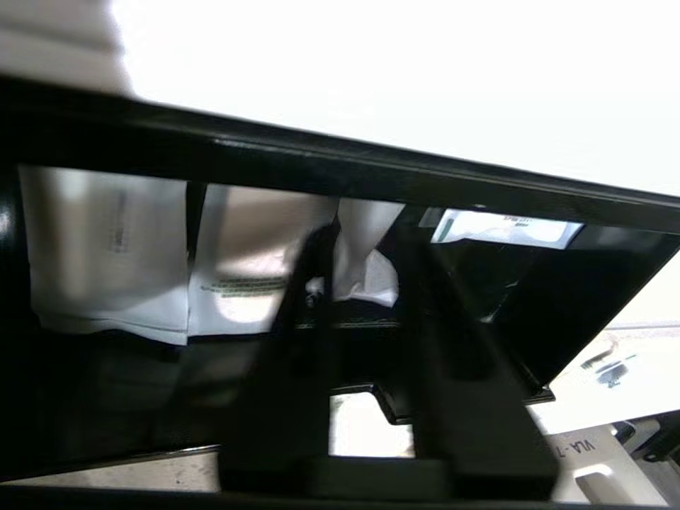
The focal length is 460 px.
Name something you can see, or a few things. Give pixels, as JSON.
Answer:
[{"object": "crumpled white packet", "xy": [371, 261]}]

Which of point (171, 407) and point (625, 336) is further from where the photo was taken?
point (625, 336)

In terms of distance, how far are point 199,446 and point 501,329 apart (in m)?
0.145

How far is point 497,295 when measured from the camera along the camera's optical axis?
0.684ft

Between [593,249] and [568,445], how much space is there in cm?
46.0

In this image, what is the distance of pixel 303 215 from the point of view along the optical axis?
0.133 m

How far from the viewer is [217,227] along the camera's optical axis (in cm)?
12.5

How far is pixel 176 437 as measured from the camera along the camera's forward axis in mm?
128

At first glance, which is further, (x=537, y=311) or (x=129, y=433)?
(x=537, y=311)

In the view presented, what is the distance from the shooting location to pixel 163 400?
0.444ft

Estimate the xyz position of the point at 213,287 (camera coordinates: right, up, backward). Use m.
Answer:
(-0.038, -0.010, -0.140)

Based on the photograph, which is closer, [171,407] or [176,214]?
[176,214]

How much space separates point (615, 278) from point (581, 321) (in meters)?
0.022

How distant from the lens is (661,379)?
44.2 cm

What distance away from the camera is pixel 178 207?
4.38 inches

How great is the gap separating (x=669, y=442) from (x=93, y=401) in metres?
0.845

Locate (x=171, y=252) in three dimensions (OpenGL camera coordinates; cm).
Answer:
(-4.3, 0.1, -11.8)

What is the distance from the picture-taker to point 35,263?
113 millimetres
